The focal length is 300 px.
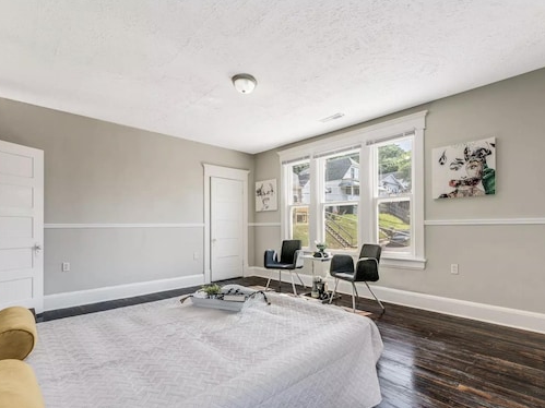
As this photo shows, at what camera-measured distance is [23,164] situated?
11.0 feet

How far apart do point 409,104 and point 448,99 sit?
42cm

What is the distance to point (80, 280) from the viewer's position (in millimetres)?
3985

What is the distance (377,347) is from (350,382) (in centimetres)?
37

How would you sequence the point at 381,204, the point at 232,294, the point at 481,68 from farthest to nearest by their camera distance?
the point at 381,204, the point at 481,68, the point at 232,294

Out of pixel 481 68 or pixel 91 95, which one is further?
pixel 91 95

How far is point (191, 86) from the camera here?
10.4 ft

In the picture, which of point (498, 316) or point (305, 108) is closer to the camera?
point (498, 316)

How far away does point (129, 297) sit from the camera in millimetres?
4343

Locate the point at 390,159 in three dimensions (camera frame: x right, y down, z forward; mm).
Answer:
(1613, -605, 4082)

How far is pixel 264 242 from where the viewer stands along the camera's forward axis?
5.84 meters

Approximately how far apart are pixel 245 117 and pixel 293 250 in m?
2.21

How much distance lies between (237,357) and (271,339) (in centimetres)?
22

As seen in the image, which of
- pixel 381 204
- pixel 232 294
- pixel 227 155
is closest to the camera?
pixel 232 294

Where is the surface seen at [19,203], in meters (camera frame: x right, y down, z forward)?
(-2.70, -0.01, 3.30)

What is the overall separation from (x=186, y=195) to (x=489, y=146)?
423cm

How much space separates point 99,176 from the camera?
4202 millimetres

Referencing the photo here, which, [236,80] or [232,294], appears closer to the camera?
[232,294]

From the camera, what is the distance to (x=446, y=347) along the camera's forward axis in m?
2.52

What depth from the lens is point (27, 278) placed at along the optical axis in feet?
11.0

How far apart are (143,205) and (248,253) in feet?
7.26

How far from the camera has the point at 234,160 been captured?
5823 mm

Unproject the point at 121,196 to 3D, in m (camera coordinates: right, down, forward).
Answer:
(-2.15, -0.10, 4.39)
